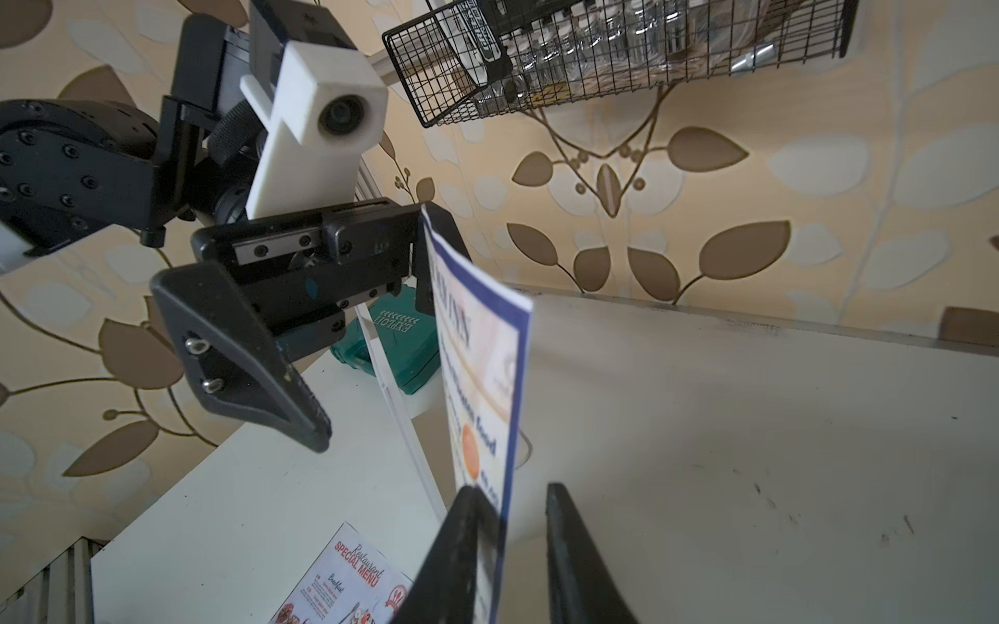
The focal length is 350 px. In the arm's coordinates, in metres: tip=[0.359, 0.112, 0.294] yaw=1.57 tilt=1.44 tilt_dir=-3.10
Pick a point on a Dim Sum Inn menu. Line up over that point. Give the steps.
Dim Sum Inn menu: at (484, 315)
Where the gripper would land: (509, 504)
Error right in the picture ~ 0.011 m (as if seen from straight overhead; perspective puts the point's pixel left of the landing spot)
Error up in the picture ~ 0.012 m
Picture right, in the arm's axes = (cos(yaw), sin(yaw)) = (cos(1.57), sin(1.57)) = (0.001, 1.000)
Picture up, in the arm's axes = (-sin(yaw), cos(yaw)) = (-1.000, 0.001)
Move = error right * picture right + error up * picture up = 0.011 * (0.001, 1.000) + 0.012 * (-1.000, 0.001) = (-0.012, 0.011) m
Goal = tip + move = (0.359, 0.112) + (-0.012, 0.011) = (0.347, 0.123) m
Distance to move = sqrt((-0.012)**2 + 0.011**2) = 0.016 m
Already lined up (within 0.02 m)? 0.016 < 0.02, so yes
